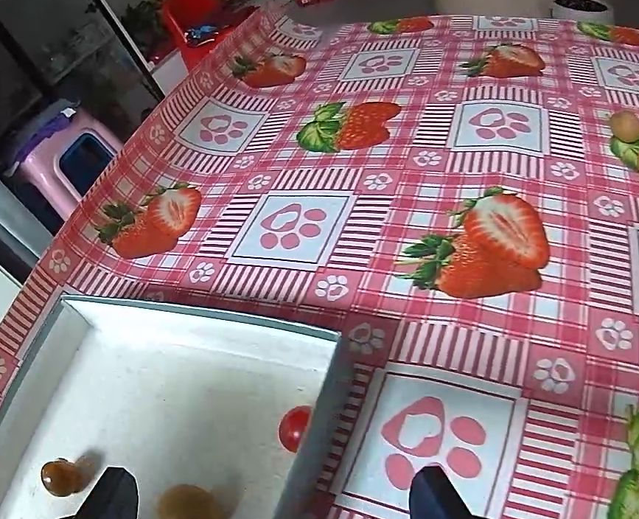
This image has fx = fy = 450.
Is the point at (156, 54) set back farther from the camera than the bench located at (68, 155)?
Yes.
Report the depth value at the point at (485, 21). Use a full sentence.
Along the camera's viewing axis, the point at (485, 21) is 457 mm out.
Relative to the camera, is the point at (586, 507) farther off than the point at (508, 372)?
No.
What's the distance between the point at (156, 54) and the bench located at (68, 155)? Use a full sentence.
The direct distance between the point at (156, 54) and the bench located at (68, 155) works out to 936 mm.
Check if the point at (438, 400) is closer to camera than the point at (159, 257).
Yes.
